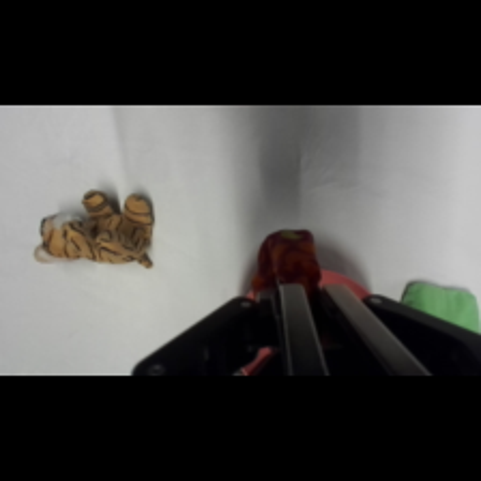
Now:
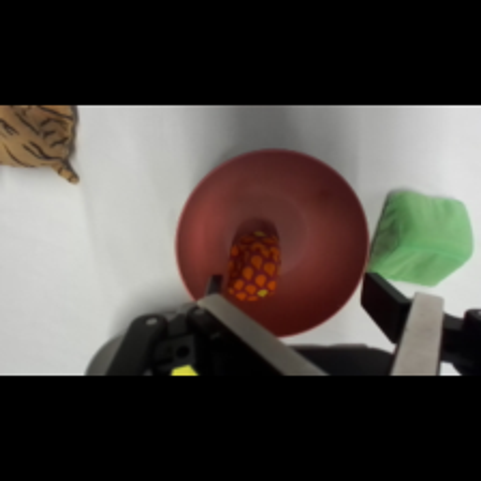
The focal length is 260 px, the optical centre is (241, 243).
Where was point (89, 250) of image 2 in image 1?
[158, 316]
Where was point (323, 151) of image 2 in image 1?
[350, 248]
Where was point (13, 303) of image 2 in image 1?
[100, 352]
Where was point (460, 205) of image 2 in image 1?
[471, 296]
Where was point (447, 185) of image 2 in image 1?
[460, 278]
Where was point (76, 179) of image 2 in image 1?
[151, 265]
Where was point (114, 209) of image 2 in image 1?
[179, 287]
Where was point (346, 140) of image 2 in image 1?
[371, 240]
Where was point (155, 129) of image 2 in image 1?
[213, 230]
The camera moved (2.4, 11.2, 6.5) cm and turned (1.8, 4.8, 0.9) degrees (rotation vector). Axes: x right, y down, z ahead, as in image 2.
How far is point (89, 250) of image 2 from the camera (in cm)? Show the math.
Match in image 1: (158, 316)
Lens distortion: small
Corrected for the turn = (158, 316) rotated by (-1.8, -4.8, -0.9) degrees = (134, 329)
Parallax in y = 329 − 250 = 79 px
Pixels from centre = 329 − 243 = 86 px
Depth = (focal length × move down − pixels from centre × move ahead) / parallax = (260 × 11.2 − 86 × 6.5) / 79 = (2912 − 559) / 79 = 2353 / 79 = 29.8 cm
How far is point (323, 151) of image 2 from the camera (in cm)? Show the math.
Match in image 1: (350, 248)
Lens distortion: small
Corrected for the turn = (350, 248) rotated by (-1.8, -4.8, -0.9) degrees = (325, 254)
Parallax in y = 254 − 151 = 103 px
Pixels from centre = 254 − 243 = 11 px
Depth = (focal length × move down − pixels from centre × move ahead) / parallax = (260 × 11.2 − 11 × 6.5) / 103 = (2912 − 71.5) / 103 = 2840.5 / 103 = 27.6 cm
